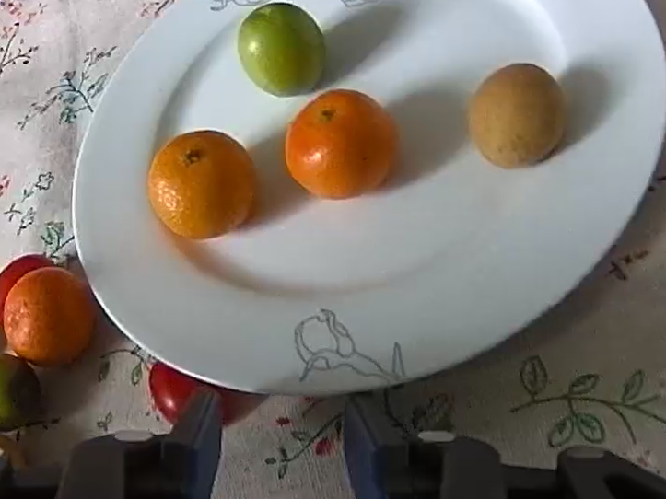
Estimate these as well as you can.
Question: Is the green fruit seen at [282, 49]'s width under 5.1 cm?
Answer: Yes

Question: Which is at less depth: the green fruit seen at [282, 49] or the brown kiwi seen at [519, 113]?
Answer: The brown kiwi.

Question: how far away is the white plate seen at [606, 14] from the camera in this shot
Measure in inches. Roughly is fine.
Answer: 7 in from the camera.

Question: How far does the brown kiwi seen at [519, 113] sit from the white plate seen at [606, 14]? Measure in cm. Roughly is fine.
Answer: 6 cm

